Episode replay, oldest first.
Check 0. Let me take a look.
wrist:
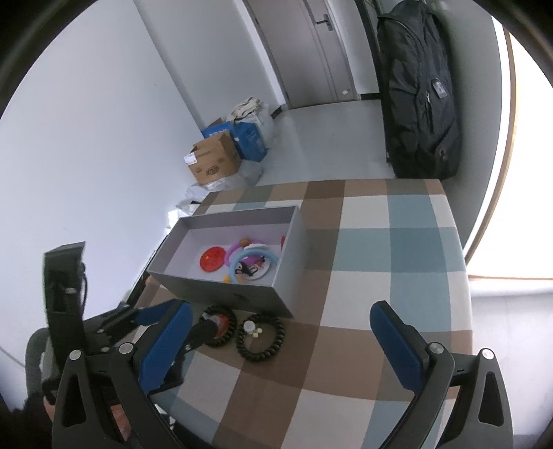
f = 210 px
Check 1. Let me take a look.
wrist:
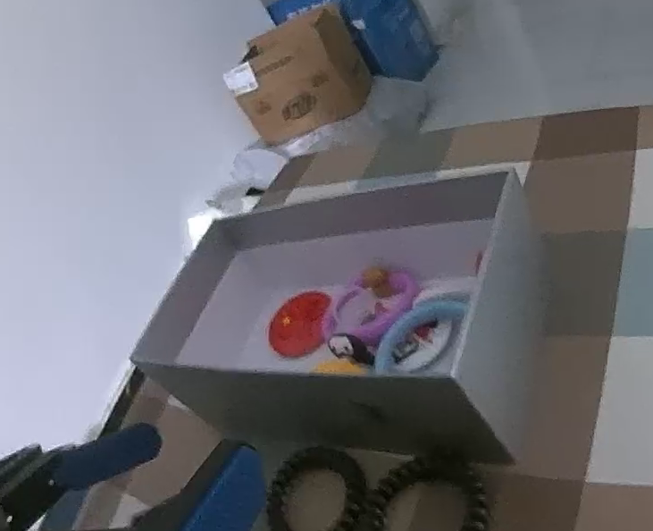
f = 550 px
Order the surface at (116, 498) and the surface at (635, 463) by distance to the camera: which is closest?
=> the surface at (635, 463)
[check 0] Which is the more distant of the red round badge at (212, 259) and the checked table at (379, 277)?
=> the red round badge
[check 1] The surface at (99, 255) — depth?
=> 106.9 cm
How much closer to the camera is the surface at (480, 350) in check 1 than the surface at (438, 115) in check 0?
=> 10.1 cm
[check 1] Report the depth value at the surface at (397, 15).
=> 132.4 cm
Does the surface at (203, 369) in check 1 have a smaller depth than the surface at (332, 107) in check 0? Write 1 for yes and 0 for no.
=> 1
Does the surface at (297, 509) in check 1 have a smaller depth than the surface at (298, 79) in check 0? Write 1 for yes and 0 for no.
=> 1
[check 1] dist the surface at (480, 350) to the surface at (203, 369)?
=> 11.7 cm
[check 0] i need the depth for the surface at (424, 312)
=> 15.5 cm
